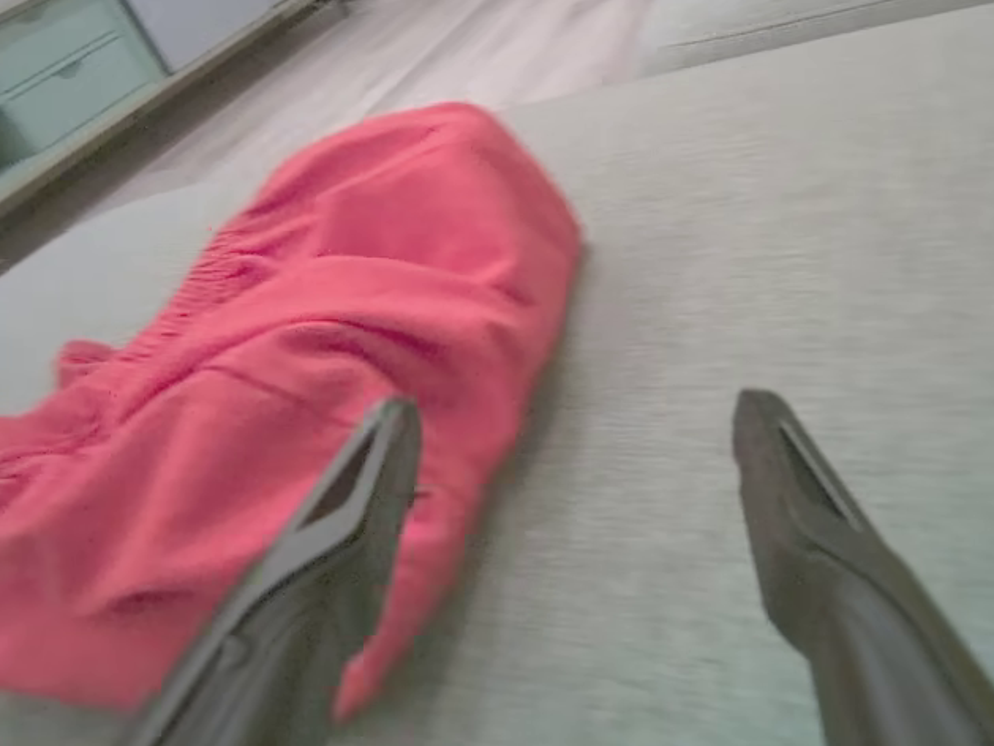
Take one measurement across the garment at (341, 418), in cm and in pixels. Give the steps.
Real size ≈ 18.6 cm
Opposite edges: (10, 689), (577, 227)
Size in the image = √((577 - 10)² + (689 - 227)²) = 731 px
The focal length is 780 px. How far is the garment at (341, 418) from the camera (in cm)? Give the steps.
Distance = focal length · real size / size in the image = 780 · 18.6 / 731 = 19.8 cm
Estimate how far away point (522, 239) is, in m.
0.209
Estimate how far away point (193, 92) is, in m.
2.731
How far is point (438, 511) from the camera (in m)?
0.165
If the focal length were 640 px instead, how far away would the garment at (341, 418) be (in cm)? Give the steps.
Distance = focal length · real size / size in the image = 640 · 18.6 / 731 = 16.3 cm
